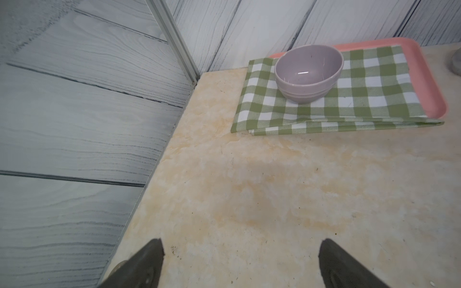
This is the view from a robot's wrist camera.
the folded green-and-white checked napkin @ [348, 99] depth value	0.281 m
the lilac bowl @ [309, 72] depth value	0.320 m
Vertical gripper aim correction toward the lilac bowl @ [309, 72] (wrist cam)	up
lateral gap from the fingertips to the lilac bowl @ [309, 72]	right by 0.149 m
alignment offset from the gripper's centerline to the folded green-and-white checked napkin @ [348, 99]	right by 0.200 m / up by 0.035 m
